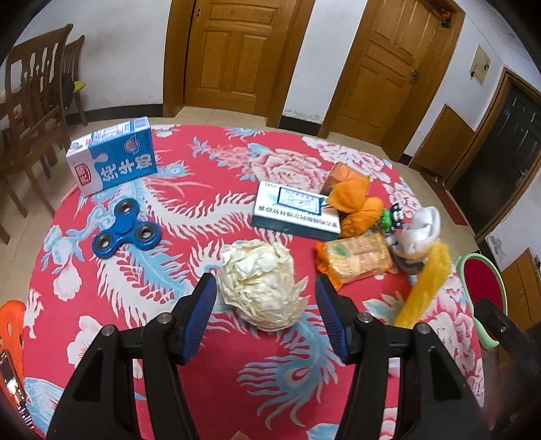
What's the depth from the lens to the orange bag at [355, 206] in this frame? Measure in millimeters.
Roughly 197 mm

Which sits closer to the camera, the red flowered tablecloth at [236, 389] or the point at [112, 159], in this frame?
The red flowered tablecloth

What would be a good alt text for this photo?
A dark two-fingered gripper reaches over a table with a crumpled pale bag and other small items on it.

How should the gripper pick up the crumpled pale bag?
Gently, without squeezing hard

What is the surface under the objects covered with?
A red and white floral cloth

